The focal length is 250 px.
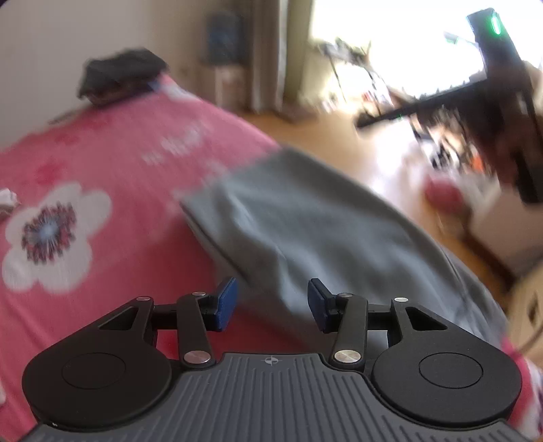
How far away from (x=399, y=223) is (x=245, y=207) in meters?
0.218

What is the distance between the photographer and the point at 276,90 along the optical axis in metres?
1.594

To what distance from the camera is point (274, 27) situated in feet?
4.107

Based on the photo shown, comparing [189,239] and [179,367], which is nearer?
[179,367]

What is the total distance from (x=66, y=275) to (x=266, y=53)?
164.9cm

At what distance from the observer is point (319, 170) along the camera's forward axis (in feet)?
1.280

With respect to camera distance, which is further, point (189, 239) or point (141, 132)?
point (141, 132)

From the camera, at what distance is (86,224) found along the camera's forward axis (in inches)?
12.05

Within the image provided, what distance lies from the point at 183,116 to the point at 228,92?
46.04 inches

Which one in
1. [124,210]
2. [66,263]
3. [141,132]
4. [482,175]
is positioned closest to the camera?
[66,263]

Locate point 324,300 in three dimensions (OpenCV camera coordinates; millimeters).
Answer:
(23, 34, 108)

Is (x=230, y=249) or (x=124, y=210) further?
(x=124, y=210)

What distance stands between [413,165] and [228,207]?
1611mm

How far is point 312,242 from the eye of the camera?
30.0 centimetres

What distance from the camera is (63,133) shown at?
1.609ft

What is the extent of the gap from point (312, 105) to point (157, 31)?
130.4cm

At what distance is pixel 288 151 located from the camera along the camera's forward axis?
417 millimetres

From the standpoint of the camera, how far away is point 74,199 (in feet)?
1.104

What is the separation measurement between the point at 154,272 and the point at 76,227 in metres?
0.162

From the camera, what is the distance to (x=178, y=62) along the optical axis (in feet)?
4.516

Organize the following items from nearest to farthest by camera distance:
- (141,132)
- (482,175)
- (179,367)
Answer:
(179,367), (141,132), (482,175)

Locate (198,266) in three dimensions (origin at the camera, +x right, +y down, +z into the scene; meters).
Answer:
(-0.089, 0.052, 0.294)

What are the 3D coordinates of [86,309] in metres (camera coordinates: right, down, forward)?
(-0.217, 0.100, 0.225)
